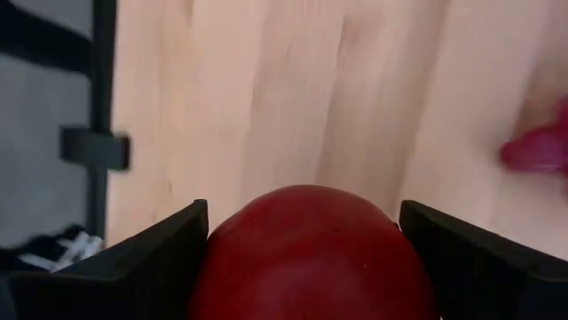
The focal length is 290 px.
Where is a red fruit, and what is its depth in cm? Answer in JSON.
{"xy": [312, 259], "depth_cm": 7.0}
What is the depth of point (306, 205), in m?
0.082
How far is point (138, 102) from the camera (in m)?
0.195
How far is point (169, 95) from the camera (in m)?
0.188
